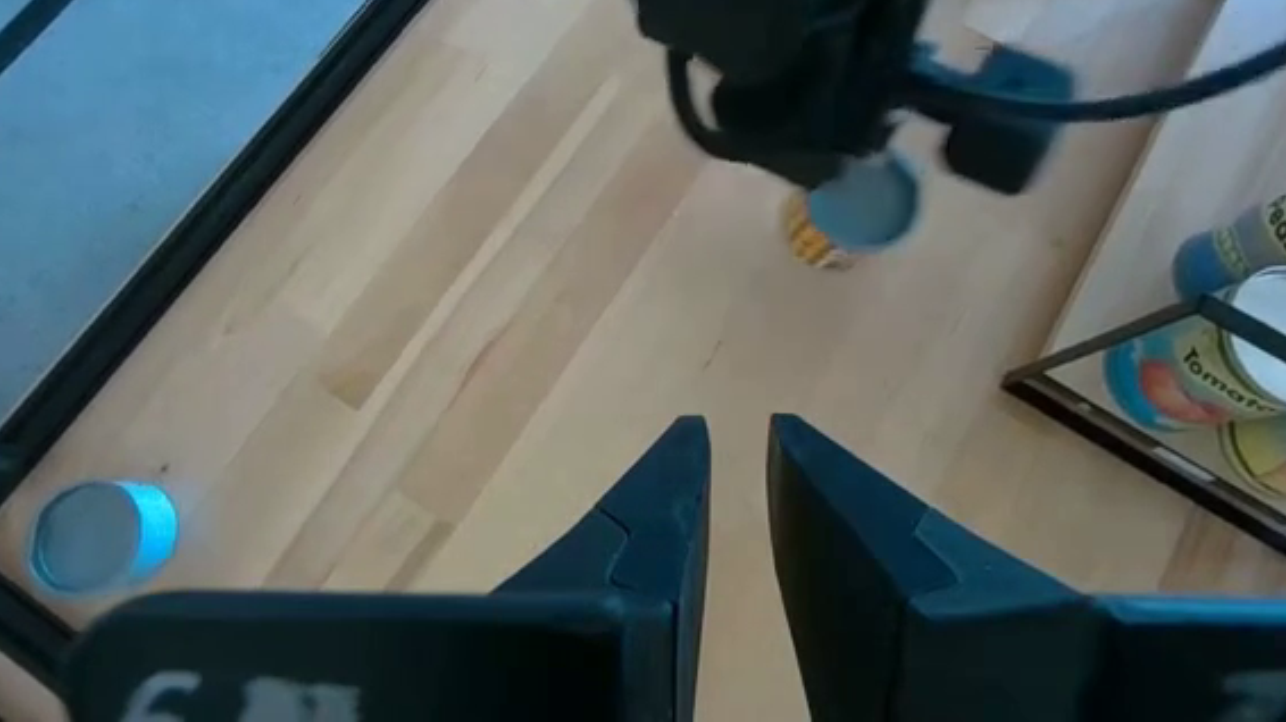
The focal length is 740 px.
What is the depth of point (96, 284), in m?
1.365
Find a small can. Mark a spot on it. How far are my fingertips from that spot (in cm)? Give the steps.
Where the fingertips would meet: at (731, 449), depth ≈ 11.0 cm
Small can: at (103, 530), depth ≈ 41.3 cm
Forward = object depth - fingertip depth = 41.3 - 11.0 = 30.3 cm
Right of the fingertips ≈ -32.8 cm
Down from the fingertips ≈ 10.0 cm
Straight-line distance = sqrt(forward^2 + right^2 + down^2) = sqrt(30.3^2 + (-32.8)^2 + 10.0^2) = 45.8 cm
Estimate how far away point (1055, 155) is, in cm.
51.4
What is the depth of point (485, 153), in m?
0.510
